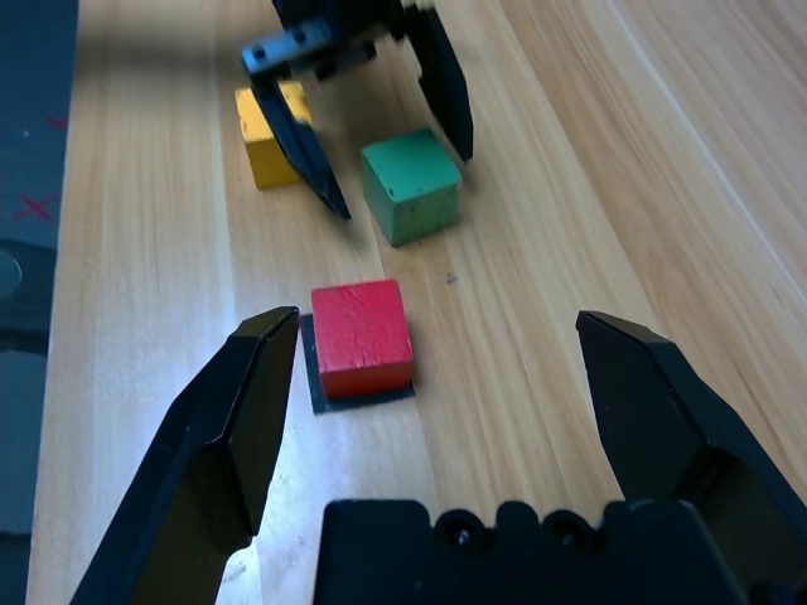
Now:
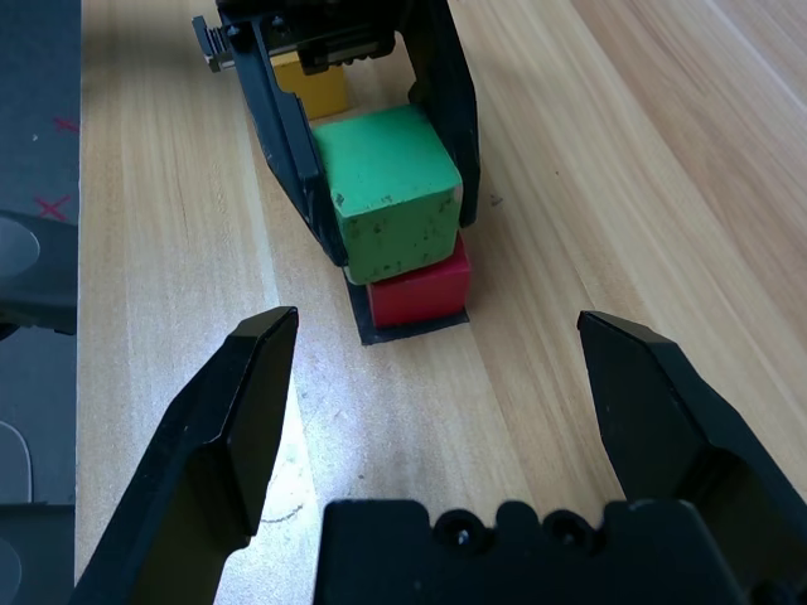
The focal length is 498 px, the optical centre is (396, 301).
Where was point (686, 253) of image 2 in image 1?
hidden
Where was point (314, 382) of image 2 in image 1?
hidden
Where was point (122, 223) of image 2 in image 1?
[98, 278]
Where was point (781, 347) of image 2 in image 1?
hidden
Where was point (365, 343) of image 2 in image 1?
[316, 412]
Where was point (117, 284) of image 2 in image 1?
[88, 339]
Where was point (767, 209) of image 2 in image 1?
[697, 305]
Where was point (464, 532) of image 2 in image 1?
on the gripper
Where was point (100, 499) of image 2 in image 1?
[54, 553]
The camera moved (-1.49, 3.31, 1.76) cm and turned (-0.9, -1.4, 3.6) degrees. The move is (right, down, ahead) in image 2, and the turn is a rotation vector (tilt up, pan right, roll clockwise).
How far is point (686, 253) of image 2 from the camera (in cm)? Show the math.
Match in image 1: hidden, so can't triangulate
Depth by eye ≈ 23.0 cm
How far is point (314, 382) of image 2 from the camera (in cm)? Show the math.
Match in image 1: hidden, so can't triangulate
Depth by eye ≈ 21.6 cm
